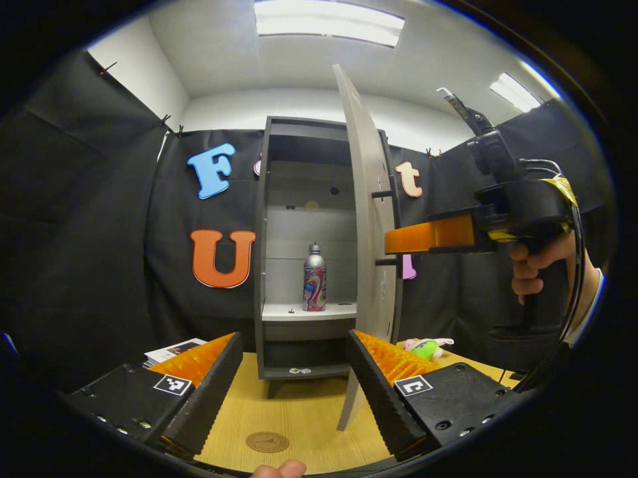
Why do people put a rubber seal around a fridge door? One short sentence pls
It keeps the cold air in and the warm air out.
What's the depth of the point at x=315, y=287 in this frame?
~525 millimetres
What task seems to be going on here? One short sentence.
Someone seems to be using hand-held grippers to open or close a cabinet door, perhaps to get at the bottle inside.
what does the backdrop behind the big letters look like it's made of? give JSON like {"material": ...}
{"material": "black fabric"}
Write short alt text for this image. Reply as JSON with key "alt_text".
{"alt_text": "Fisheye view of an open grey cabinet with a patterned bottle on its shelf, with orange-tipped grippers in the foreground and at the right"}
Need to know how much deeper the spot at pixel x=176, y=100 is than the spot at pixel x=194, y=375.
~1207 millimetres
